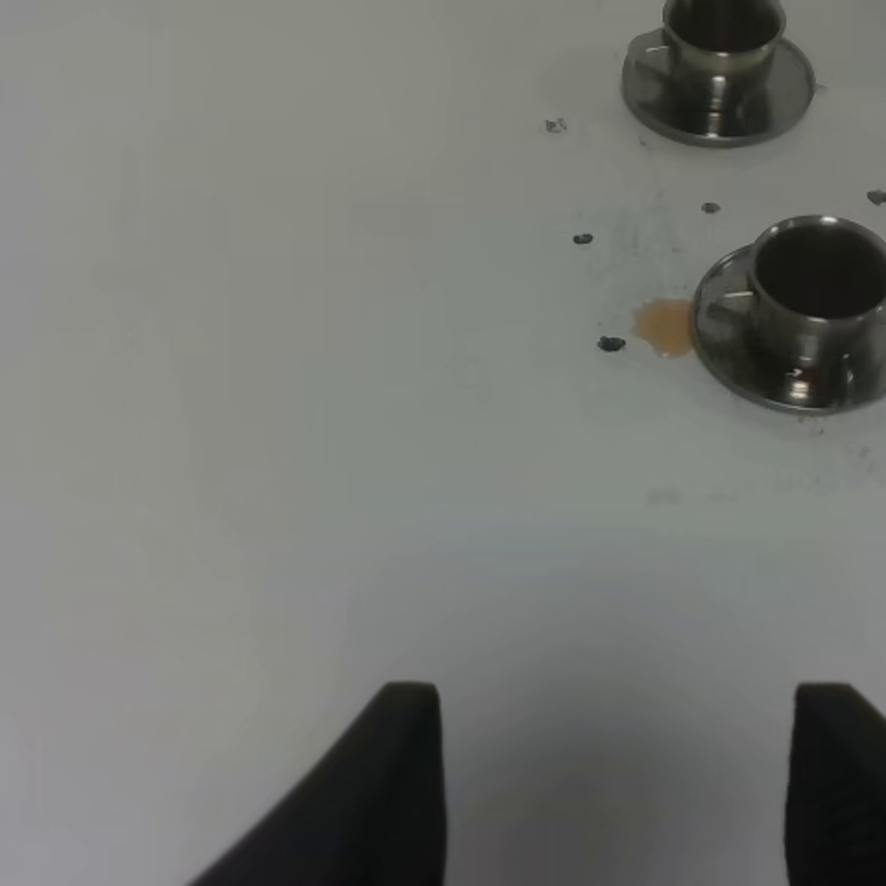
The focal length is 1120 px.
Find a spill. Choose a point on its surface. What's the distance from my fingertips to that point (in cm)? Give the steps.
Where the fingertips would meet: pixel (624, 722), depth ≈ 12.4 cm
Spill: pixel (663, 322), depth ≈ 46.3 cm
Forward = object depth - fingertip depth = 46.3 - 12.4 = 33.9 cm
Right of the fingertips ≈ 2.6 cm
Down from the fingertips ≈ -8.3 cm
Total distance = sqrt(forward^2 + right^2 + down^2) = sqrt(33.9^2 + 2.6^2 + (-8.3)^2) = 35.0 cm
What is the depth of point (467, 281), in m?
0.473
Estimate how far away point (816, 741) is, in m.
0.109
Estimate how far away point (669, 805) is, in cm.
34.7
